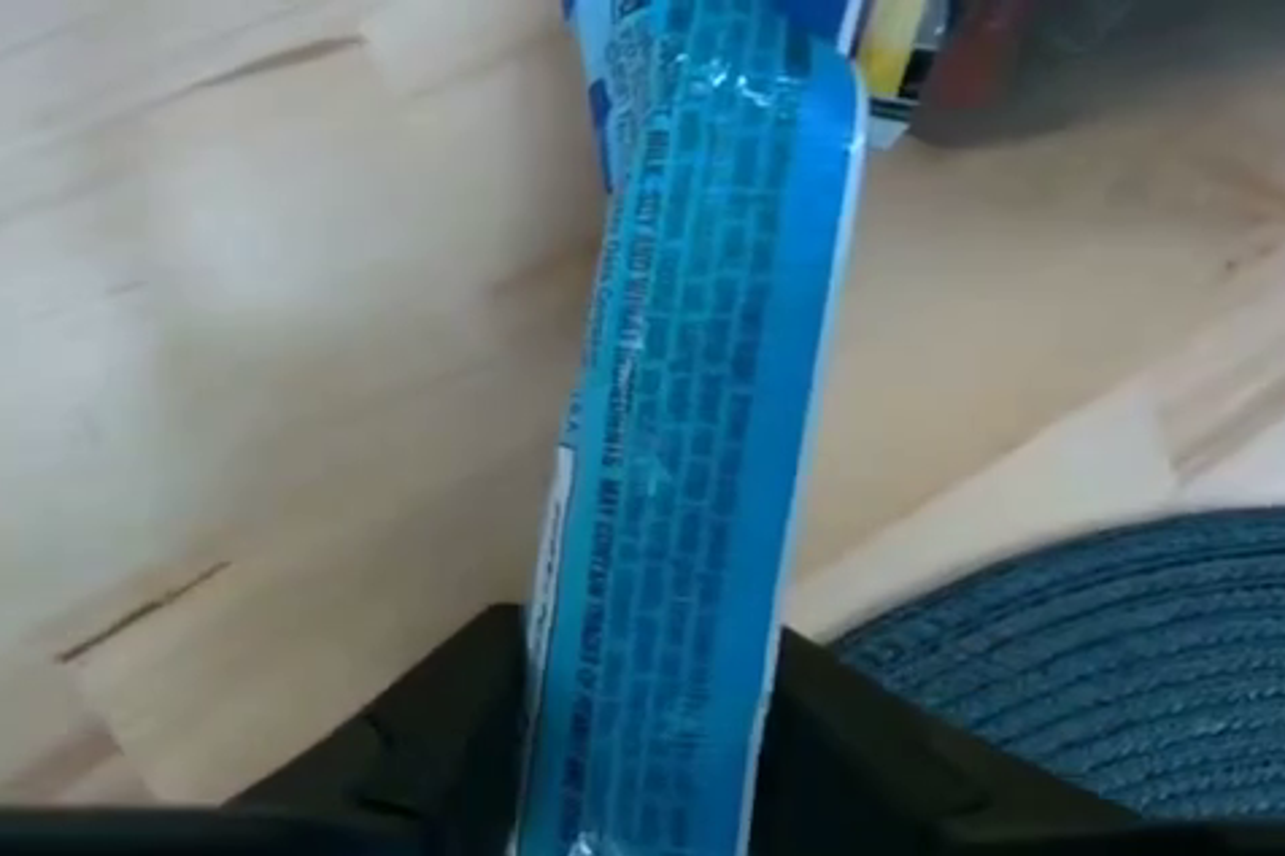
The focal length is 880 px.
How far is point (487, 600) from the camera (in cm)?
10.8
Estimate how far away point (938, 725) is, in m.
0.073
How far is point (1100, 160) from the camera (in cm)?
12.3
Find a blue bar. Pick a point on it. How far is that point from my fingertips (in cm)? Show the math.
Where the fingertips would meet: at (624, 648), depth ≈ 11.0 cm
Blue bar: at (687, 463), depth ≈ 7.9 cm
Ahead = object depth − fingertip depth = 7.9 − 11.0 = -3.1 cm
Right of the fingertips ≈ 0.3 cm
Down from the fingertips ≈ -2.2 cm
Distance = √(ahead² + right² + down²) = √((-3.1)² + 0.3² + (-2.2)²) = 3.8 cm
